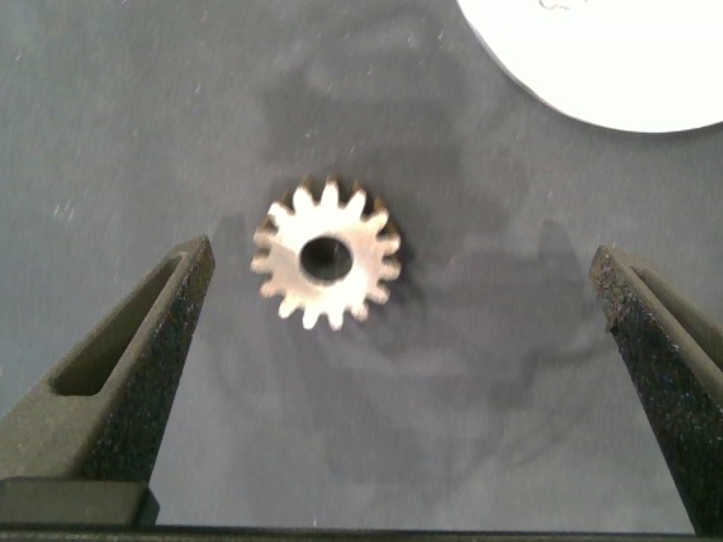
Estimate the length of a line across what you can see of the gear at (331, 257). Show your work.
Actual size: about 3.8 cm
Endpoints: (262, 225), (382, 282)
Size in pixels = sqrt((382 - 262)^2 + (282 - 225)^2) = 133 px
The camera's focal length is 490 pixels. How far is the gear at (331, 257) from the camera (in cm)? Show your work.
Distance = focal length * actual size / size in pixels = 490 * 3.8 / 133 = 14.0 cm
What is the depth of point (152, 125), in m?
0.148
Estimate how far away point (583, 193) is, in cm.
16.1
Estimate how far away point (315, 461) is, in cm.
19.2
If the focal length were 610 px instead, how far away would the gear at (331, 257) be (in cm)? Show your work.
Distance = focal length * actual size / size in pixels = 610 * 3.8 / 133 = 17.4 cm
